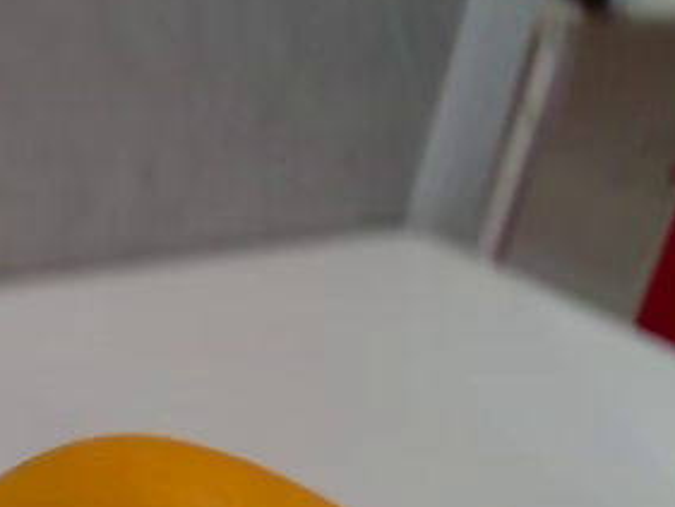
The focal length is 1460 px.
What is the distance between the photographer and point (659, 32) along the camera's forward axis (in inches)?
87.06

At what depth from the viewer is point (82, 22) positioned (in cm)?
68.3

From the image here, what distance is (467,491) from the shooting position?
57.0 centimetres

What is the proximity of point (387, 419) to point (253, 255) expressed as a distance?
0.192 meters

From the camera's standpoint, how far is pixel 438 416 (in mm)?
630

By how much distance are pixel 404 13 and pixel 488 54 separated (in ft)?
0.295

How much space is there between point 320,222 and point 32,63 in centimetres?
25.8

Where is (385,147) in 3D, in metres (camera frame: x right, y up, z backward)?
(0.028, 0.064, -0.908)

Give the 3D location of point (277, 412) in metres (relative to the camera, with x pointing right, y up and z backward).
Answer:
(-0.024, -0.065, -0.598)

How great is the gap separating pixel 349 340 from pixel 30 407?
0.608ft

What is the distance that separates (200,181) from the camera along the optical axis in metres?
0.787

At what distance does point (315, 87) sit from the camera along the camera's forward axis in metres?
0.832

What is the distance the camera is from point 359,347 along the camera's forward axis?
678 millimetres

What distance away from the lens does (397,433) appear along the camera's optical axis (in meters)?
0.604

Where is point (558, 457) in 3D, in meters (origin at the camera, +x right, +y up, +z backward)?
(0.091, -0.085, -0.619)

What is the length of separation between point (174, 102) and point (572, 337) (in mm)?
236

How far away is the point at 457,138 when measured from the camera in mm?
948

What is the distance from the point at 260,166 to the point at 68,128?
0.149 m
